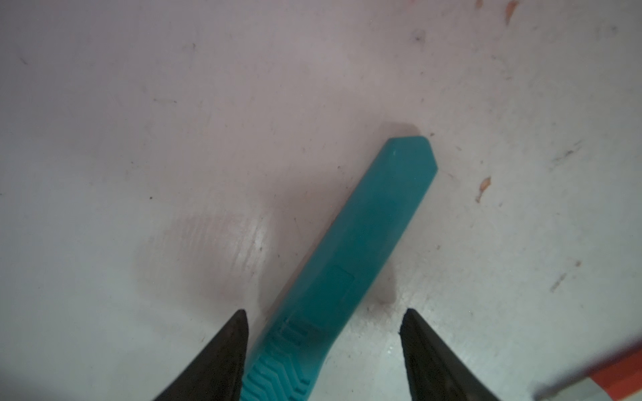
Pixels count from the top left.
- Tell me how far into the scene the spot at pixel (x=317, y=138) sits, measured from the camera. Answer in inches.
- 3.7 in.
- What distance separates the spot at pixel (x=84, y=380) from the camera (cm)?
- 11.7 cm.
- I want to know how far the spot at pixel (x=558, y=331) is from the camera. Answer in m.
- 0.106 m.
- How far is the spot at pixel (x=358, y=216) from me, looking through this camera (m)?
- 0.089 m.
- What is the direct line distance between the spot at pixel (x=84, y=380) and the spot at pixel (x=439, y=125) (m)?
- 0.210 m.
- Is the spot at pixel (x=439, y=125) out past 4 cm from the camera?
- Yes.
